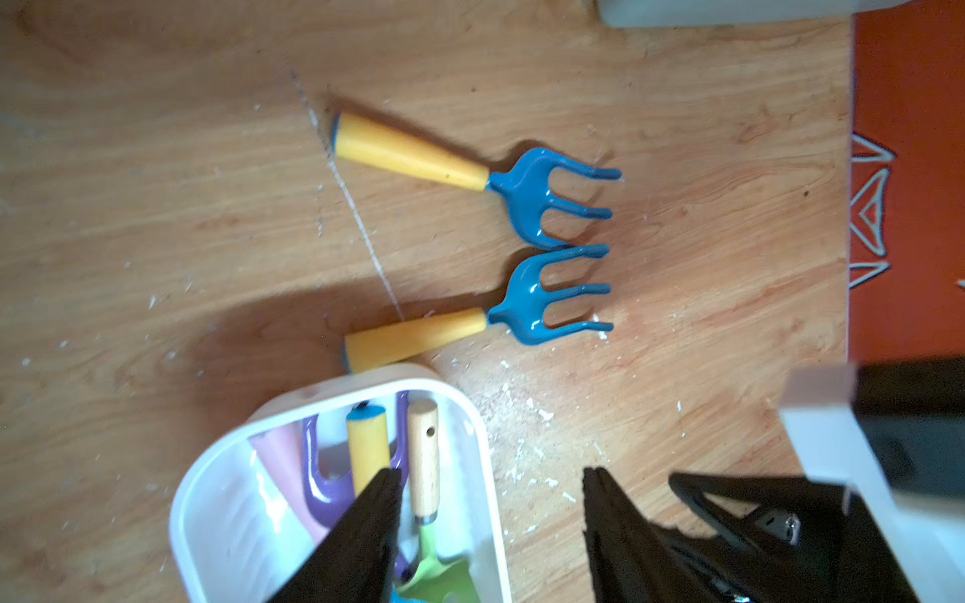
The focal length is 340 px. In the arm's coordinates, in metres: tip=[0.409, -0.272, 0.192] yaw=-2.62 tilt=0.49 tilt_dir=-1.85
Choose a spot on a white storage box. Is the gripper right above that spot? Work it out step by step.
White storage box: pixel (219, 511)
Spot straight below the gripper: (409, 341)
Offset right in the picture ≈ -0.112 m
Offset up in the picture ≈ -0.079 m
Picture right, in the arm's axes = (cos(yaw), sin(yaw)) = (cos(-2.62), sin(-2.62)) = (-0.867, -0.498)
Picture up, in the arm's axes = (-sin(yaw), cos(yaw)) = (0.498, -0.867)
Move = offset right · picture right + offset up · picture up = -0.112 · (-0.867, -0.498) + (-0.079) · (0.498, -0.867) = (0.058, 0.124) m
Goal = tip + move = (0.409, -0.272) + (0.058, 0.124) = (0.467, -0.148) m
Length of the move = √(0.058² + 0.124²) = 0.137 m
Lined up (within 0.02 m)? 0.137 ≥ 0.02, so no
